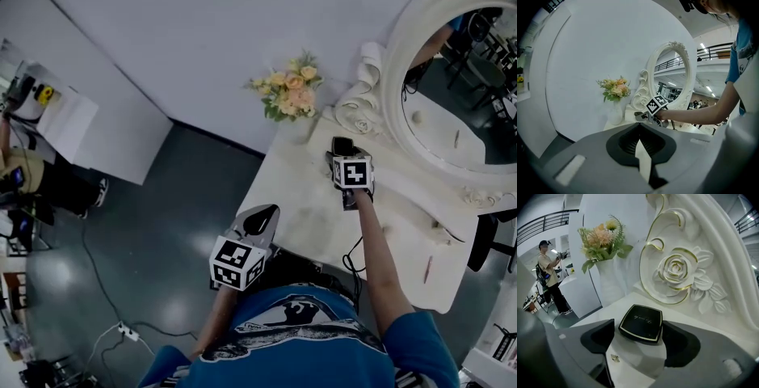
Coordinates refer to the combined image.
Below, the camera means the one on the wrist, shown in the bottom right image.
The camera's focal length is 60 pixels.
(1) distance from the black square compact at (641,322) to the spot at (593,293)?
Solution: Approx. 1.371 m.
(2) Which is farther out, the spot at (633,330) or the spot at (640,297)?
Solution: The spot at (640,297).
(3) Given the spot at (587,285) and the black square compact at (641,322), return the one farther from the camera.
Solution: The spot at (587,285).
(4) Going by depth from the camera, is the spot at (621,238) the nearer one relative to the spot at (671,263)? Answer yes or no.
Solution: No.
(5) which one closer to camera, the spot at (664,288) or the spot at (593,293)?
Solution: The spot at (664,288).
